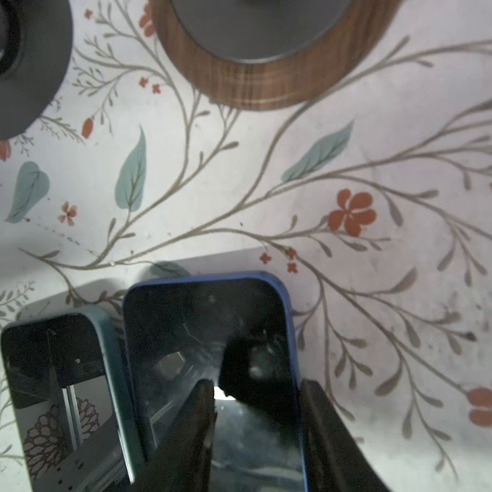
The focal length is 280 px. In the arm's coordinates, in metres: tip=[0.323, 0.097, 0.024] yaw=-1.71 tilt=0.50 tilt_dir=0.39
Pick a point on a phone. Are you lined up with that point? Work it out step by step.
Phone: at (206, 326)
Where the gripper would land: (263, 386)
Error right in the picture ≈ -0.022 m
Error up in the picture ≈ 0.019 m
Picture right, in the arm's axes = (cos(yaw), sin(yaw)) = (cos(-1.71), sin(-1.71)) = (-0.139, -0.990)
Picture up, in the arm's axes = (-sin(yaw), cos(yaw)) = (0.990, -0.139)
Move = error right × picture right + error up × picture up = -0.022 × (-0.139, -0.990) + 0.019 × (0.990, -0.139) = (0.022, 0.019) m
Target = tip + move = (0.323, 0.097) + (0.022, 0.019) = (0.345, 0.116) m
Length of the move = √(0.022² + 0.019²) = 0.029 m
Lined up (within 0.02 m)? 0.029 ≥ 0.02, so no
